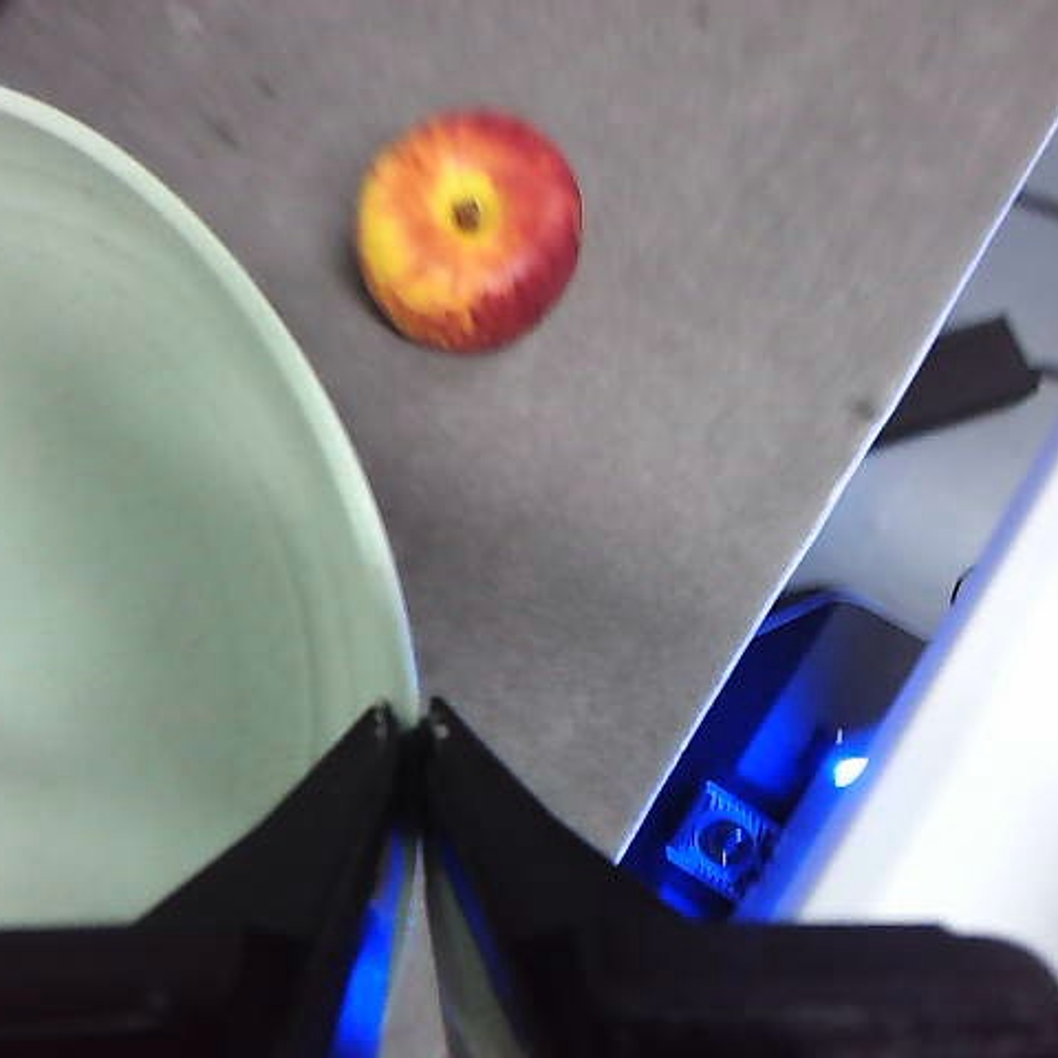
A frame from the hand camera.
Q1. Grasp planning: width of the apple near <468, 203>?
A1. Roughly 7.1 centimeters.

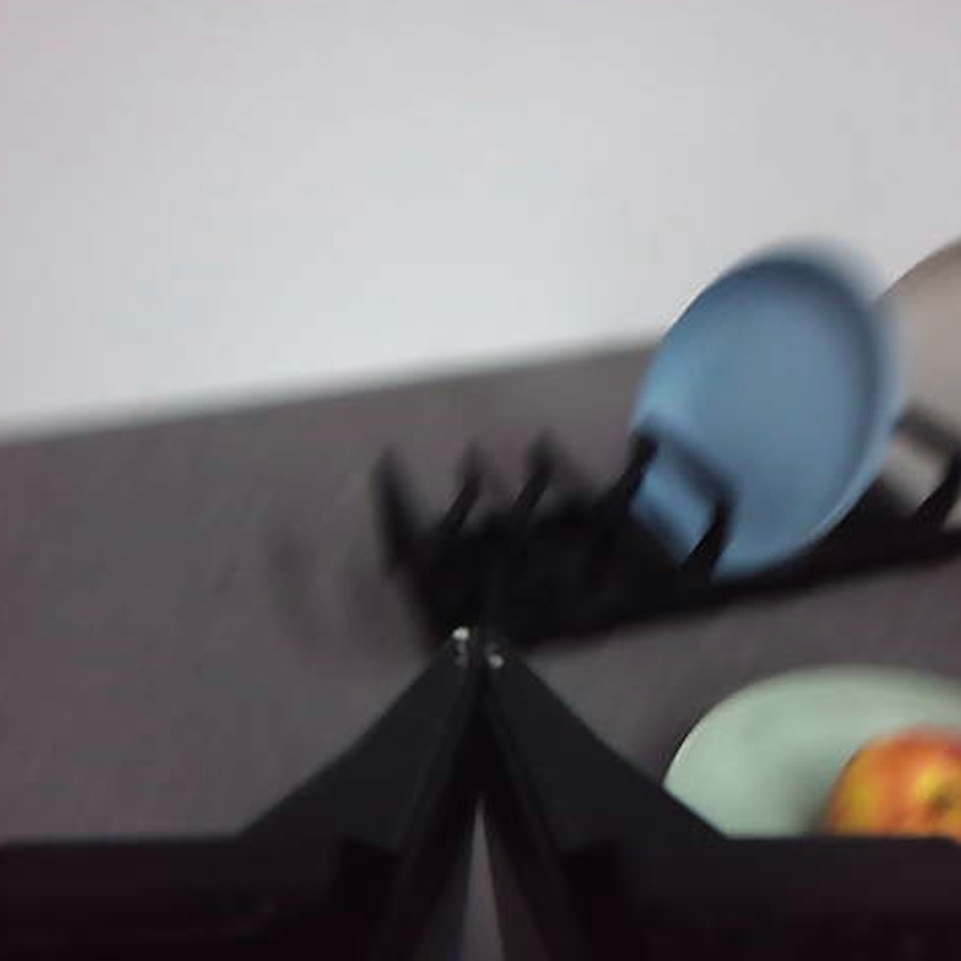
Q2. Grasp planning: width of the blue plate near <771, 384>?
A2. Roughly 17.8 centimeters.

